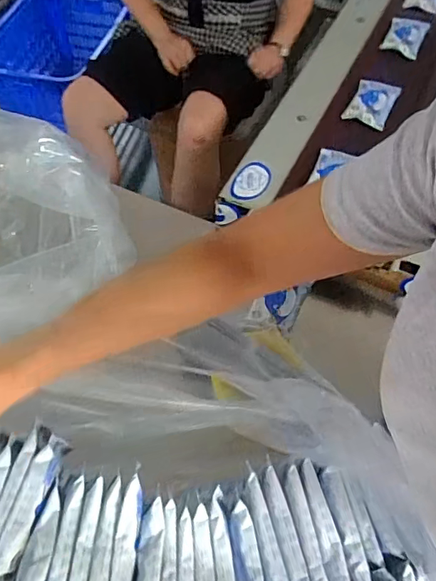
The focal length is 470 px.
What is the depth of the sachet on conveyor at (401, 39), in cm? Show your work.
Edges: (423, 21), (406, 59)
True size ≈ 9.2 cm
Size in the image = √((423 - 406)² + (59 - 21)²) = 42 px
Distance from the camera = focal length · true size / size in the image = 470 · 9.2 / 42 = 103.0 cm
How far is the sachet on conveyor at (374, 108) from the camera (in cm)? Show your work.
Edges: (340, 118), (401, 88)
True size ≈ 13.3 cm
Size in the image = √((401 - 340)² + (118 - 88)²) = 68 px
Distance from the camera = focal length · true size / size in the image = 470 · 13.3 / 68 = 91.9 cm
